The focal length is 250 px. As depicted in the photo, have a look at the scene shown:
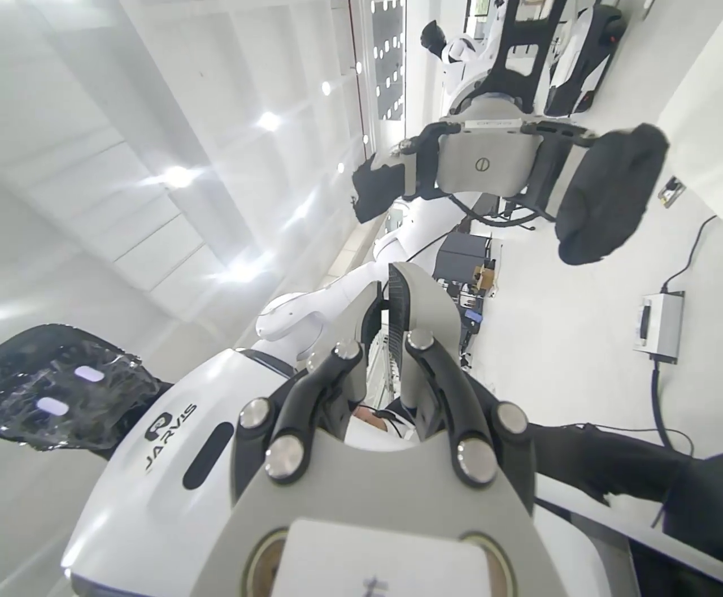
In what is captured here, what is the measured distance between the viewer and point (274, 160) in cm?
455.8

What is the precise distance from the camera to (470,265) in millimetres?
4651

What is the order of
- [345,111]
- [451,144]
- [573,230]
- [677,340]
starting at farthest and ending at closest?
[345,111] > [677,340] > [451,144] > [573,230]

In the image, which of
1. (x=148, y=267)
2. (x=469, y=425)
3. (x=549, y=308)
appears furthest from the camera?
(x=148, y=267)

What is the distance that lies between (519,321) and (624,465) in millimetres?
2314

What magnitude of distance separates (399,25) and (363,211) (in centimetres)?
751.0

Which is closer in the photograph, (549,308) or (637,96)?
(637,96)

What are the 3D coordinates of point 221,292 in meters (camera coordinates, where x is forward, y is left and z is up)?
(4.372, 2.832, -0.231)

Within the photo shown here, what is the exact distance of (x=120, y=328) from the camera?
333.5cm

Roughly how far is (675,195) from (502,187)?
1.601 m

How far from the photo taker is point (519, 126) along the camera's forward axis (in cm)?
15.4

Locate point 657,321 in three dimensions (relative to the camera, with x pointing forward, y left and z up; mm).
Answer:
(1001, -1091, -170)

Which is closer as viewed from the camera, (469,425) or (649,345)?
(469,425)

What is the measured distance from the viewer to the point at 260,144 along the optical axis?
426.7cm

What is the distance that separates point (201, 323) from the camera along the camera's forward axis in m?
4.219

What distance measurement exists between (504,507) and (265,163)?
17.317 feet

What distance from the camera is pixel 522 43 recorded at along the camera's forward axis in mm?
168

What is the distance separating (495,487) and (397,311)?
0.068 meters

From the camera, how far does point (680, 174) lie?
0.290m

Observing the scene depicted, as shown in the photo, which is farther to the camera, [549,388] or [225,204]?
[225,204]

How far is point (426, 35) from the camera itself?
2262 millimetres

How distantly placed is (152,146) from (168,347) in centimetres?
287.0

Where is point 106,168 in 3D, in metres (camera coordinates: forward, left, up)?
(2.946, 3.248, 1.302)
